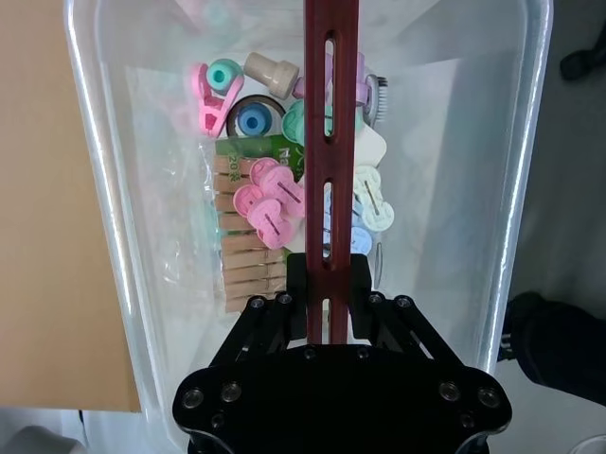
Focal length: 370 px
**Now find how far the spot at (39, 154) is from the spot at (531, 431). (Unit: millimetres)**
~1441 mm

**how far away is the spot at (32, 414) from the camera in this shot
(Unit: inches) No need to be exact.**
It's 25 in away.

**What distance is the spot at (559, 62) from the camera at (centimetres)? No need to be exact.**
81 cm from the camera.

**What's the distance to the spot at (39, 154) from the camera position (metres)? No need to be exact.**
0.40 m or so.

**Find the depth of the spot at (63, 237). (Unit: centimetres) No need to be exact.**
Approximately 43 cm.

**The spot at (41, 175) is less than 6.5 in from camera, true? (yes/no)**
No

